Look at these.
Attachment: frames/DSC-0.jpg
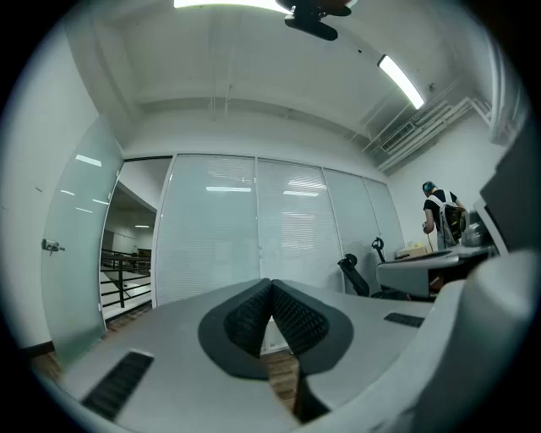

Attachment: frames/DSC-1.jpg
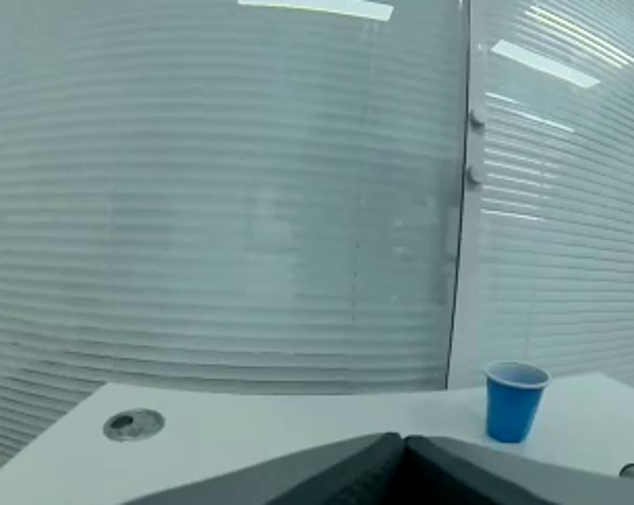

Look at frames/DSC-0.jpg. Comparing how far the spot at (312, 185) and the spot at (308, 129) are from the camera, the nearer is the spot at (312, 185).
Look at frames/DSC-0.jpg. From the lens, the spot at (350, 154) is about 249 cm away.
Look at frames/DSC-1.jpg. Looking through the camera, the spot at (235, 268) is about 45 cm away.
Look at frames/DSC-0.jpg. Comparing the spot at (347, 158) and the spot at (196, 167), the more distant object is the spot at (347, 158).
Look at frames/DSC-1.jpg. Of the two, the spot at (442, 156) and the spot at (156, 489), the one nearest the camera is the spot at (156, 489).
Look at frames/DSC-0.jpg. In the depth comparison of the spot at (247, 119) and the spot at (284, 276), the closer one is the spot at (284, 276).
